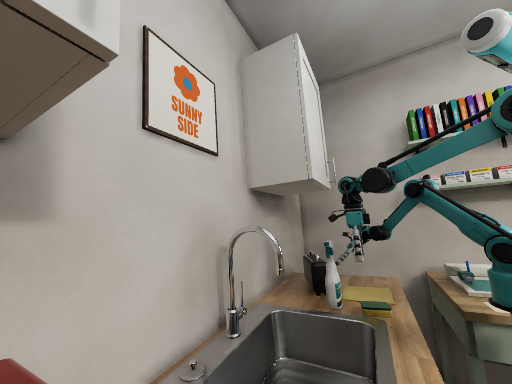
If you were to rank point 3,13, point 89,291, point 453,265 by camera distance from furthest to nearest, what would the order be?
point 453,265 > point 89,291 > point 3,13

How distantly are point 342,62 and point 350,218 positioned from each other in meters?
1.44

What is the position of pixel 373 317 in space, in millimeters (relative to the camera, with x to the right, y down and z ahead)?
(426, 455, 759)

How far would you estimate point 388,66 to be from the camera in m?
1.61

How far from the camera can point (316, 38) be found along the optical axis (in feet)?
4.50

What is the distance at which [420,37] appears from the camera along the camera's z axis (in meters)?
1.42

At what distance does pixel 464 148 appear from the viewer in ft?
1.76

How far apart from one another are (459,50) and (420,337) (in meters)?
1.83

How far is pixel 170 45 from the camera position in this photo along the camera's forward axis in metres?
0.71

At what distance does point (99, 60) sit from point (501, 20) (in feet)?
2.75

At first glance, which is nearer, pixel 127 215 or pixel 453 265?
pixel 127 215

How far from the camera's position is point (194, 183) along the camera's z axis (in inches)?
28.85

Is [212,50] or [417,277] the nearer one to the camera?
[212,50]

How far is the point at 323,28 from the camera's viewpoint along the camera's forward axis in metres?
1.30

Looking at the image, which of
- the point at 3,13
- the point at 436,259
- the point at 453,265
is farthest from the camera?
the point at 436,259

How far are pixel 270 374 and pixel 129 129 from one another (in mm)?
922

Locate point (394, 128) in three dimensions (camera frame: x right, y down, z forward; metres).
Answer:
(1.028, -0.471, 1.554)

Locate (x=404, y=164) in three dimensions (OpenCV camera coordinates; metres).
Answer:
(0.455, -0.084, 0.641)

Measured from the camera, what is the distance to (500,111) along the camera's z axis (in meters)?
0.46

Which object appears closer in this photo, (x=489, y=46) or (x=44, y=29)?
(x=44, y=29)

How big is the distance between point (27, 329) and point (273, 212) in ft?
3.55

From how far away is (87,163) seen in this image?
454 millimetres

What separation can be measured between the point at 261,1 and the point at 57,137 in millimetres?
1223
